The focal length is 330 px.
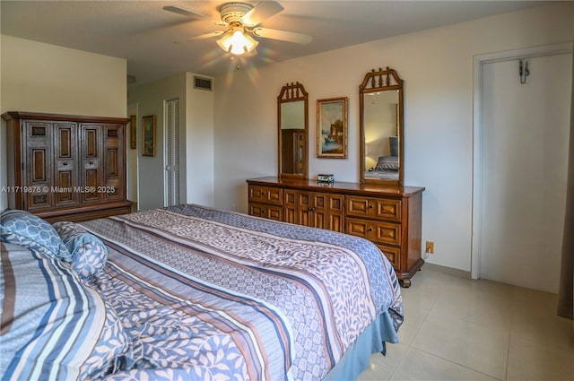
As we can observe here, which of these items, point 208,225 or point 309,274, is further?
point 208,225

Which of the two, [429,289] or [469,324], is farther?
[429,289]

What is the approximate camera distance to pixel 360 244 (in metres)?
1.82

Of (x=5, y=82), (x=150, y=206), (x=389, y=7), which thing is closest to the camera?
(x=389, y=7)

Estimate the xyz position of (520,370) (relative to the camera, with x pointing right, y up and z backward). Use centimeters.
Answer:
(132, -101, -186)

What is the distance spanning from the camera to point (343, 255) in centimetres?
163

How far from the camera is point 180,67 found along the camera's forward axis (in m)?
4.63

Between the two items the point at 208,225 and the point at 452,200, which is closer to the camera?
the point at 208,225

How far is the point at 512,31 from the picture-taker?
284 centimetres

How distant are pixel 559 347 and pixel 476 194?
1.38m

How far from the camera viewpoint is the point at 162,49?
385 centimetres

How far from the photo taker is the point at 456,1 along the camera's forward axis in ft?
8.62

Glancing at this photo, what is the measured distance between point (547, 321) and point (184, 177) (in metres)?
4.49

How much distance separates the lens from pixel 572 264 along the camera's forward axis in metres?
2.27

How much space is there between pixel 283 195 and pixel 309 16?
178cm

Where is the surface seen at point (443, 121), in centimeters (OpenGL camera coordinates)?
(151, 67, -319)

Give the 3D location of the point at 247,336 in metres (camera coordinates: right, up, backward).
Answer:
(-0.12, -0.43, -0.98)

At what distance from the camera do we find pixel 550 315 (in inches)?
97.1

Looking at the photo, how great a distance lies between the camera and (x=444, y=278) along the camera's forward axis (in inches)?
125

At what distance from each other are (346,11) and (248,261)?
92.5 inches

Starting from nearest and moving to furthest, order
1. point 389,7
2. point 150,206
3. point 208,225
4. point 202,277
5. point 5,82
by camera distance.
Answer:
point 202,277 → point 208,225 → point 389,7 → point 5,82 → point 150,206

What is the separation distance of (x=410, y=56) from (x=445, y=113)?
0.69 meters

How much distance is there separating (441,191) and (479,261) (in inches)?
29.2
